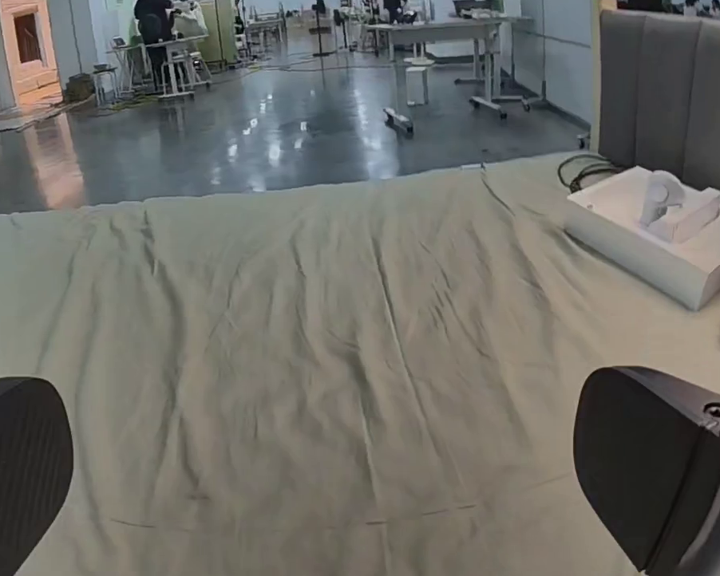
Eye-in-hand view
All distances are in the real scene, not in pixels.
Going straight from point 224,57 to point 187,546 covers 6695 mm.
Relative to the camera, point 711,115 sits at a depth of 603 mm.
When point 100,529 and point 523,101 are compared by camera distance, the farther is point 523,101.
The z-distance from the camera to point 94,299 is 649 mm.
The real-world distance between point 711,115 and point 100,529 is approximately 1007 mm.
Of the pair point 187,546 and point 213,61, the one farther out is point 213,61.
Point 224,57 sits 5747 mm from the camera.
